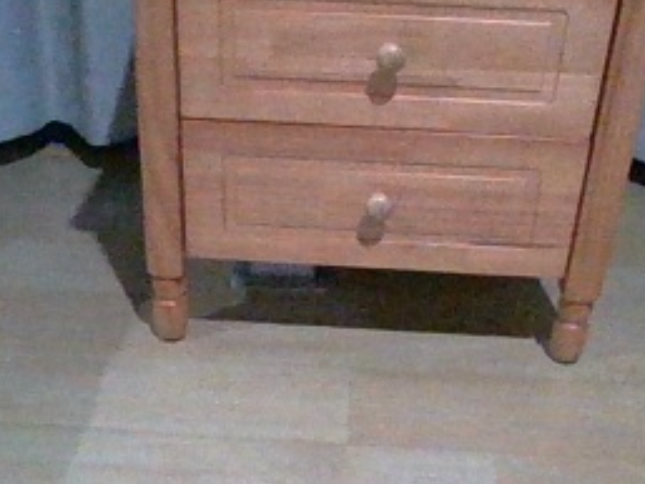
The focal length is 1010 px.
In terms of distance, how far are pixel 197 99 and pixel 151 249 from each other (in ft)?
0.498

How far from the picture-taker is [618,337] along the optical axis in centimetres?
107.4

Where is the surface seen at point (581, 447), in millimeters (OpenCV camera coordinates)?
(234, 187, 901)

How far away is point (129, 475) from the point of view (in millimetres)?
841

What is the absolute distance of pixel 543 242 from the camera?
0.912 meters

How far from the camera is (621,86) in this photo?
0.852m

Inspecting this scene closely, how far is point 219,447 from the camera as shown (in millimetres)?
879

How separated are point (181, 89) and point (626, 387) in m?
0.517

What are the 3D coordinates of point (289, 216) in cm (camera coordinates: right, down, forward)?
(-3.0, -2.1, 91.1)

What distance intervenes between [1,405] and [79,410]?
7.4cm

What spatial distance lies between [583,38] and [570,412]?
34.5cm

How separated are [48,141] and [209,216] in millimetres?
637

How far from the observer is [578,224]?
0.908m

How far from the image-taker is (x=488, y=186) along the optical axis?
0.895m

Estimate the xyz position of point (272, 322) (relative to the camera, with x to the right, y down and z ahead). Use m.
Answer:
(-0.054, 0.087, 1.072)

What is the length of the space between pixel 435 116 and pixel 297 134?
0.393 feet

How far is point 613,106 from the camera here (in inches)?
33.83

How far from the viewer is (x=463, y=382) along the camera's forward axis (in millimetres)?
990
